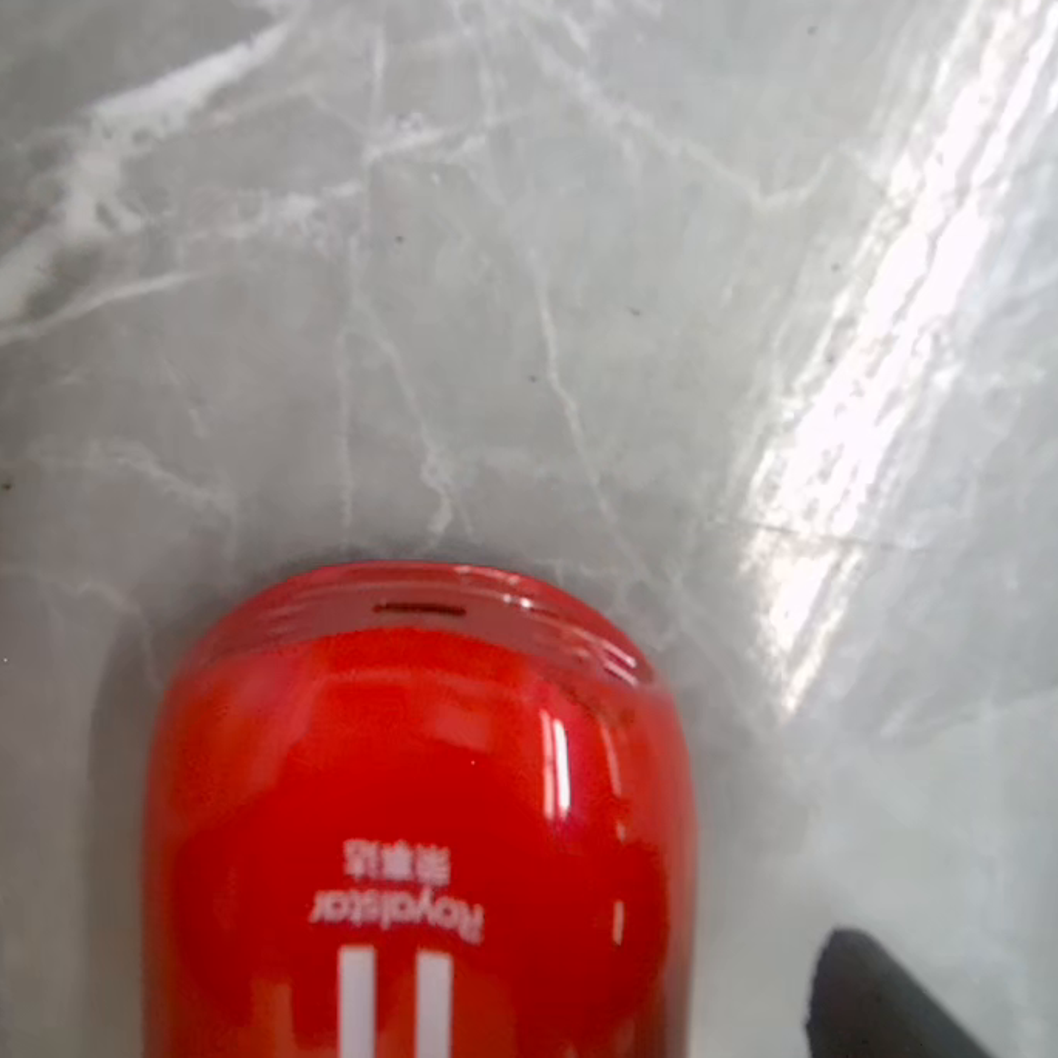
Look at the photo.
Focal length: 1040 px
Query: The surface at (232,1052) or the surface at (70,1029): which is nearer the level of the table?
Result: The surface at (70,1029).
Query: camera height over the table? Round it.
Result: About 11 centimeters.
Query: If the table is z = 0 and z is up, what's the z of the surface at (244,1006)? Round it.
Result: About 3 centimeters.
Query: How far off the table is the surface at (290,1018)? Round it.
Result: About 3 centimeters.
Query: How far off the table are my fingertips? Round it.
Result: About 3 centimeters.
